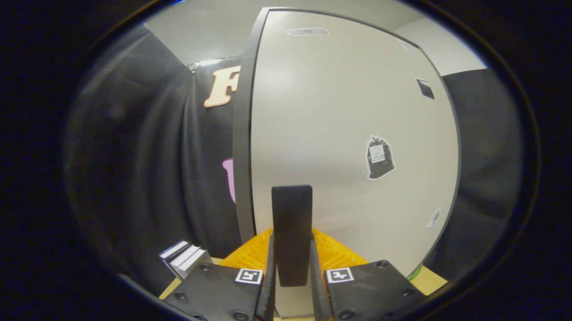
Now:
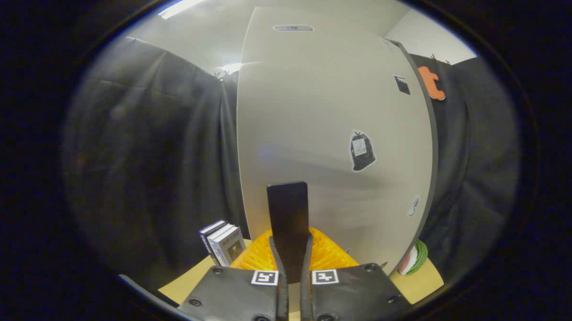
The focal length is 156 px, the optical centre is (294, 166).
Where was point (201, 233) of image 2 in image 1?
[162, 258]
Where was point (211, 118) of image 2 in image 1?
[173, 113]
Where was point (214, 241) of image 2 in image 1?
[179, 268]
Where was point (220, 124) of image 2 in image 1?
[183, 120]
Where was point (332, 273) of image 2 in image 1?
on the gripper
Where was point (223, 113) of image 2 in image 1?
[189, 108]
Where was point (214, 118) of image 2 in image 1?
[177, 113]
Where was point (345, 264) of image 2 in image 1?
on the gripper
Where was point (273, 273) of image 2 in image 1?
on the gripper
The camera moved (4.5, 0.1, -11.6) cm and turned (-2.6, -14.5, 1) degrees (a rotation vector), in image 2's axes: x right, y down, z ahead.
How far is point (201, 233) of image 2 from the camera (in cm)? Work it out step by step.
In image 1: (162, 258)
Lens distortion: too large to triangulate
Depth by eye: about 46.3 cm
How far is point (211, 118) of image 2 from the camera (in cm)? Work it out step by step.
In image 1: (173, 113)
Lens distortion: too large to triangulate
Depth by eye: about 80.9 cm
